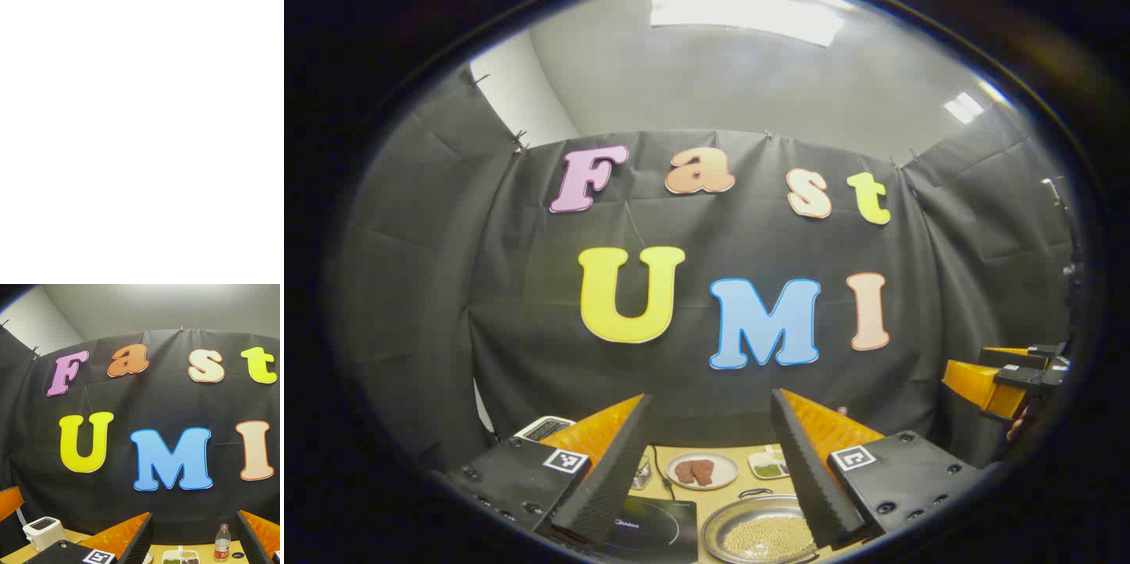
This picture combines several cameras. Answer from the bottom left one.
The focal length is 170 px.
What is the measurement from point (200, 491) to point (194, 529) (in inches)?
8.68

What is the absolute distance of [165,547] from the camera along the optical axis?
0.594m

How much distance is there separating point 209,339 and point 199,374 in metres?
0.310

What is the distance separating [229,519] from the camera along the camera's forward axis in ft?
1.853

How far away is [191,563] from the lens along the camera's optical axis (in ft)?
1.410

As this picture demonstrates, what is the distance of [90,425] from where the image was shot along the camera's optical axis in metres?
0.847

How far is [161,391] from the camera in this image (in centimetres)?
79.6

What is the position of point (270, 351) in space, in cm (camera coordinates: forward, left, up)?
(70.8, -71.6, 54.3)

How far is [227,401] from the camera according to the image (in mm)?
698

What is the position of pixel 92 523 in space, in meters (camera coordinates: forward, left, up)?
(0.736, 0.301, -0.563)

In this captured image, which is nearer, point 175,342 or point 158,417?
point 158,417

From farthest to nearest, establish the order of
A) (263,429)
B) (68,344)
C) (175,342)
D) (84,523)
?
1. (68,344)
2. (175,342)
3. (84,523)
4. (263,429)

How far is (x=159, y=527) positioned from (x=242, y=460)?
0.528 metres

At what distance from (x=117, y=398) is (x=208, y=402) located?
0.444 metres

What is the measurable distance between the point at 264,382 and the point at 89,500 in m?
1.125

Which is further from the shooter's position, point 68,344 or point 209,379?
point 68,344

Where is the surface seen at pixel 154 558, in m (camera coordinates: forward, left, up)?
(0.516, -0.003, -0.647)

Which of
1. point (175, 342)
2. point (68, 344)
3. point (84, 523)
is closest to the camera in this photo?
point (84, 523)

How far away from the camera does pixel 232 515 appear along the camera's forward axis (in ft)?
1.852

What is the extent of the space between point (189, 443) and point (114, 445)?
0.348 meters

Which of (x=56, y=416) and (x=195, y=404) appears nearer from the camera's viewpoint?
(x=195, y=404)

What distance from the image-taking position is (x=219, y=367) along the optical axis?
0.756 metres

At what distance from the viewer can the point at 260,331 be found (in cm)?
137.5
